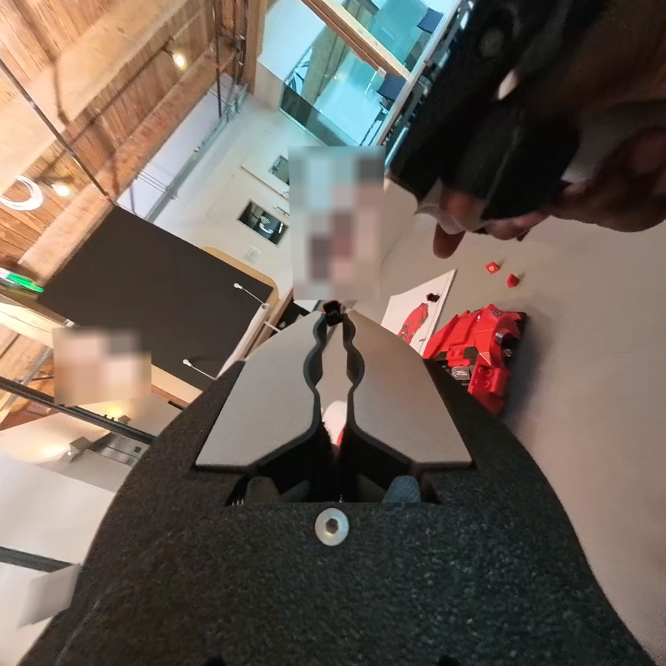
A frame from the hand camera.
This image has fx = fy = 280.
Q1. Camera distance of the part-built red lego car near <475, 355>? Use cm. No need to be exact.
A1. 18 cm

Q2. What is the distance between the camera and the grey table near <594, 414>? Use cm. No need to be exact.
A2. 14 cm

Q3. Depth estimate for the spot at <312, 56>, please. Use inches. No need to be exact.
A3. 183 in

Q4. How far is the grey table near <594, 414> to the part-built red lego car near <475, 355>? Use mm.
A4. 64 mm

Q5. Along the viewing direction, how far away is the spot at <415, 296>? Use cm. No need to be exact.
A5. 37 cm

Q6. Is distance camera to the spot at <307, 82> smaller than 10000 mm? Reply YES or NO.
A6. YES

